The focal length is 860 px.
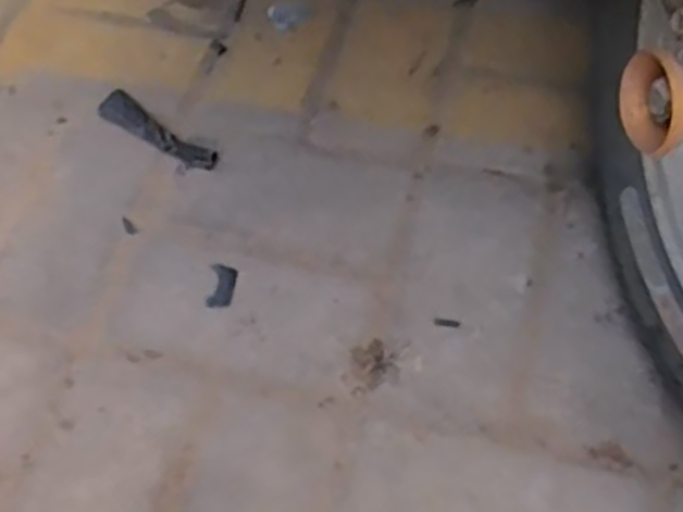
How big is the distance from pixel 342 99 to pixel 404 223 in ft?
0.425

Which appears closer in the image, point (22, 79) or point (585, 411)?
point (585, 411)

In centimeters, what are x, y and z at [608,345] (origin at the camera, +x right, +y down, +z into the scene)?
(18.1, 6.1, 57.8)

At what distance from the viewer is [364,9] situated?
0.748 m

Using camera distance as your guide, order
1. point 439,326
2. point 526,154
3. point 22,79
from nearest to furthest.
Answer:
point 439,326, point 526,154, point 22,79

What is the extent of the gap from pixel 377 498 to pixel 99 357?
21.8 centimetres

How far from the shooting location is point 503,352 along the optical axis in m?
0.581

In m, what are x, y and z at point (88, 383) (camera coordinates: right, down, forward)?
(-0.173, 0.087, 0.600)

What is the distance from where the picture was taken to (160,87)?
71.5 centimetres

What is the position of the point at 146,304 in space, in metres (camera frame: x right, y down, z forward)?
(-0.139, 0.035, 0.623)

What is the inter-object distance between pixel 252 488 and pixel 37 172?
1.035 feet

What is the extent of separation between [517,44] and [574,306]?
9.55 inches

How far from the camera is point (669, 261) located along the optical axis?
0.522 metres

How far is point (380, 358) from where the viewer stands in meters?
0.591

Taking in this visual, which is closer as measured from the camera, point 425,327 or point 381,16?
point 425,327

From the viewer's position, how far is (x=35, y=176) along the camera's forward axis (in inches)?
27.27

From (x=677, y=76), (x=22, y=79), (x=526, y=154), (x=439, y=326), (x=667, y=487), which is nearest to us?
(x=677, y=76)

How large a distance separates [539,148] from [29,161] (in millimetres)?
404

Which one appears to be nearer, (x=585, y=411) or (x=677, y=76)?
(x=677, y=76)

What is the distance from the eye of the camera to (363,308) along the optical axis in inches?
24.01

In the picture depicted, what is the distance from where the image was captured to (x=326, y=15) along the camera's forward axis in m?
0.746

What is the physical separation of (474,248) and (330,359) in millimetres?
132

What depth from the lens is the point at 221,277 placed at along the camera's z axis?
24.77 inches
